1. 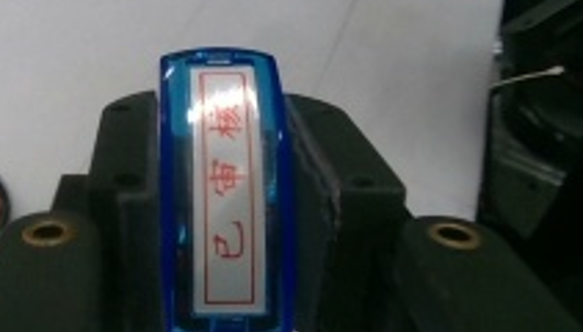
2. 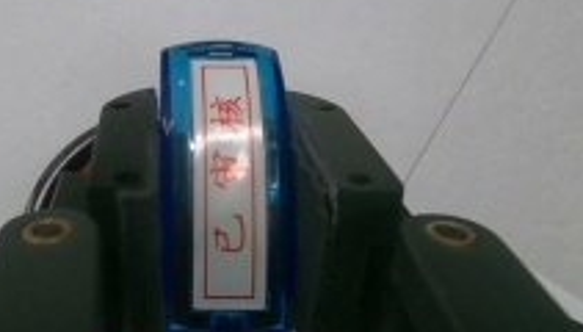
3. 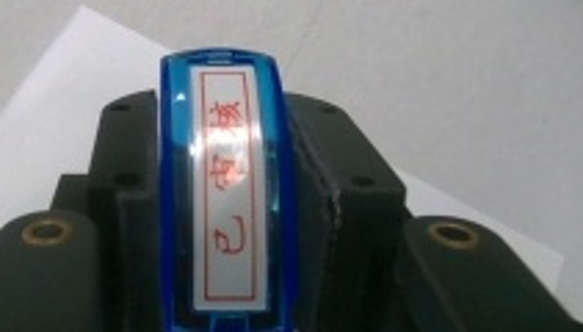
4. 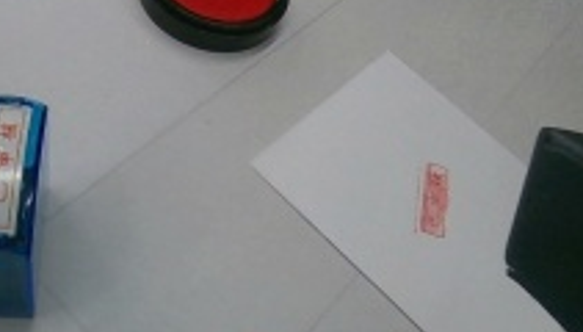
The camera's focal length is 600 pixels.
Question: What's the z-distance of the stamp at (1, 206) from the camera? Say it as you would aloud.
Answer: five inches

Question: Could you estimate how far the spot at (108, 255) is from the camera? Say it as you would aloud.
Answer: eight inches

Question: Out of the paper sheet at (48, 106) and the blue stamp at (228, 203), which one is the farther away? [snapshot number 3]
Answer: the paper sheet

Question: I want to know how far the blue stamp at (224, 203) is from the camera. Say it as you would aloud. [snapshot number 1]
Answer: four inches

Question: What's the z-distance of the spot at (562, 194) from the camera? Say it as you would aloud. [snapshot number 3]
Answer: seven inches

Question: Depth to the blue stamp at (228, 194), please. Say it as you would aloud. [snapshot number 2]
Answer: four inches

